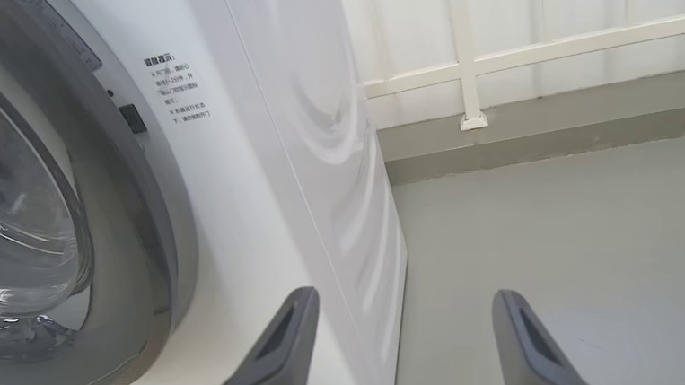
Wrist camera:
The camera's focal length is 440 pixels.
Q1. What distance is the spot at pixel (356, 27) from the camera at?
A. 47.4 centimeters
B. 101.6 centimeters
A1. B.

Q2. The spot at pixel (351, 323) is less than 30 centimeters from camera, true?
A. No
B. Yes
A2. A.

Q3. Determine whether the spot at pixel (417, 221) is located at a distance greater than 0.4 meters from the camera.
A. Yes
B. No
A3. A.

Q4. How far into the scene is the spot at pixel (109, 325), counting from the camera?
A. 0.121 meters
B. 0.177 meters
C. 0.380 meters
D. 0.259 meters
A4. C.

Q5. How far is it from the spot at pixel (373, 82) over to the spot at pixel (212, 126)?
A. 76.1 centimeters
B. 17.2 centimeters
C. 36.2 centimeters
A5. A.

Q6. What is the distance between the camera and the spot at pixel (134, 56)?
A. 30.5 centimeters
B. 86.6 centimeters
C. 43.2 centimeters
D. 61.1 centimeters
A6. A.

